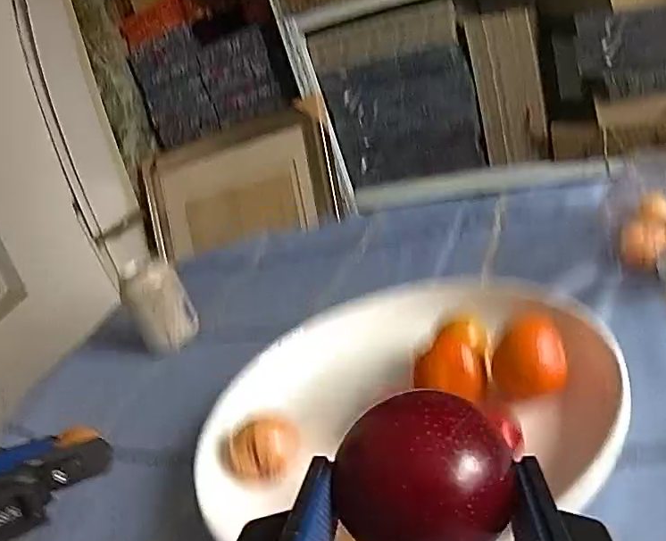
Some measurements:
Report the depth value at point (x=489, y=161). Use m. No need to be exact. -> roughly 1.4 m
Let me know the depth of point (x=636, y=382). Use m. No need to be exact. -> roughly 0.3 m
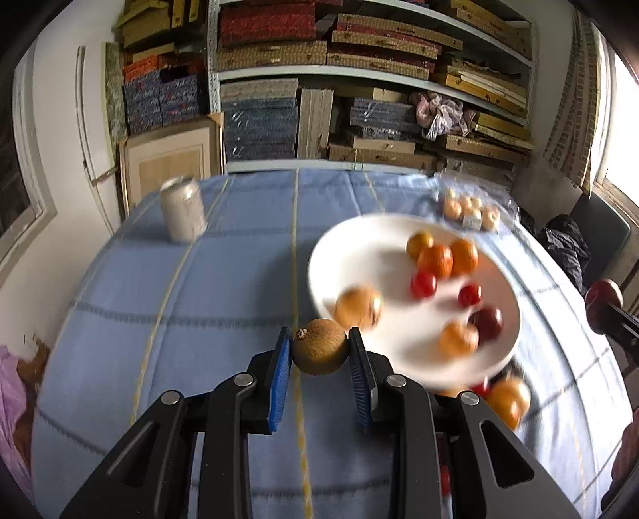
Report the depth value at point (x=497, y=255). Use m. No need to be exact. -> roughly 0.3 m
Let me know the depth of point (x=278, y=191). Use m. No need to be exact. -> roughly 0.5 m
